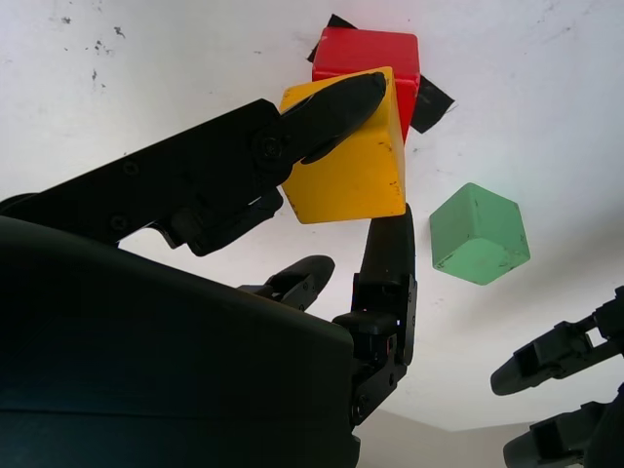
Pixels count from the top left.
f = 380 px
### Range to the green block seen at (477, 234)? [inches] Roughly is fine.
Depth: 10 inches.

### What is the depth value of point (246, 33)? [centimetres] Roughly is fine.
Approximately 21 centimetres.

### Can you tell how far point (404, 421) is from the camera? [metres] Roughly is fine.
0.86 metres, roughly.

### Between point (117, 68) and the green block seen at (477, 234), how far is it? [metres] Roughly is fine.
About 0.25 metres, straight-line.

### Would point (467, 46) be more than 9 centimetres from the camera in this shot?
yes

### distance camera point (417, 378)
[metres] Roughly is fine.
0.62 metres or so.

